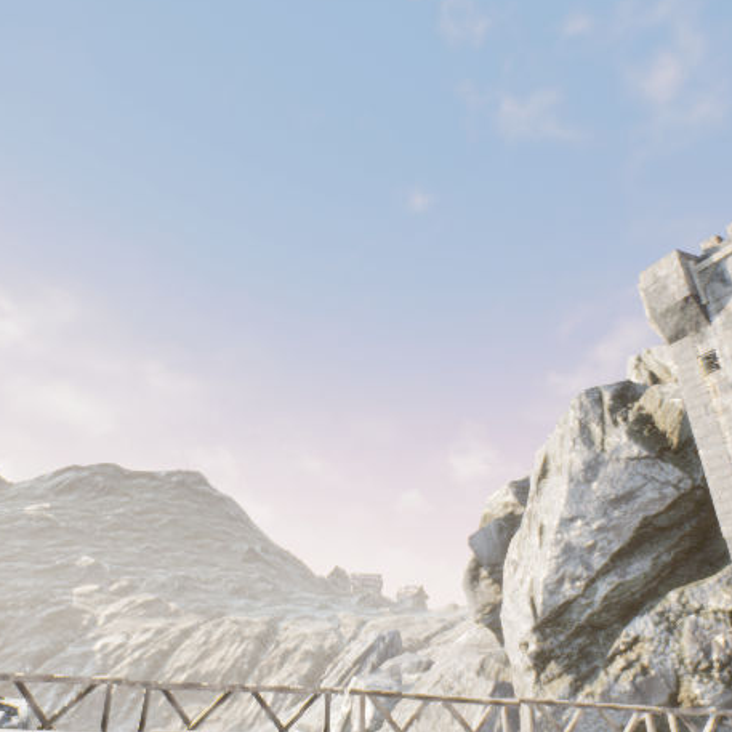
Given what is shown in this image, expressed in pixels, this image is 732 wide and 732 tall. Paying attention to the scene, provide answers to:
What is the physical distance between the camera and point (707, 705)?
15.9 m

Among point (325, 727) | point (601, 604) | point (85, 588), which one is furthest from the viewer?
point (85, 588)

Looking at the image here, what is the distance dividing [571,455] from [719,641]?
766 cm

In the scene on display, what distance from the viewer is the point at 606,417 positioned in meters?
22.6

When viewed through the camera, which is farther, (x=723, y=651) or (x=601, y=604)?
(x=601, y=604)

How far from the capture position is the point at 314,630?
190 ft

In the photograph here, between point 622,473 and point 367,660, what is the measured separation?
81.9 ft

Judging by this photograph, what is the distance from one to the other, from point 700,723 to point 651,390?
11.6 metres

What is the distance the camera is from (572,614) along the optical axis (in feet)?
63.3

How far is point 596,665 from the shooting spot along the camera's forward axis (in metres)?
18.3

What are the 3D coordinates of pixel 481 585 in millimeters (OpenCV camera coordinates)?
(6723, 13314, 31226)

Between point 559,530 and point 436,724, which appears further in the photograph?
point 436,724

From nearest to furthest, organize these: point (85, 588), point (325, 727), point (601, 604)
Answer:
point (325, 727) < point (601, 604) < point (85, 588)

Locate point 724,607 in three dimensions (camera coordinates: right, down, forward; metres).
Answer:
(10.70, 7.39, 16.48)

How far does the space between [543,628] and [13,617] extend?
59.9 metres

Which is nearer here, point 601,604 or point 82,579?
point 601,604

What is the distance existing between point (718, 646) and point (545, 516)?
7256mm

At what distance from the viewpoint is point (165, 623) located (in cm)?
5839

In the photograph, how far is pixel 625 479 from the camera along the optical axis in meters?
20.0

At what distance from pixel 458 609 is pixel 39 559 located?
64.4 meters

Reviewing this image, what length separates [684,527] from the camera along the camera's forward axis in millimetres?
18610

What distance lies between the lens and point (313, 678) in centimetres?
4703

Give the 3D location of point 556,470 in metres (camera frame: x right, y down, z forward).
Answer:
(8.26, 4.71, 23.60)
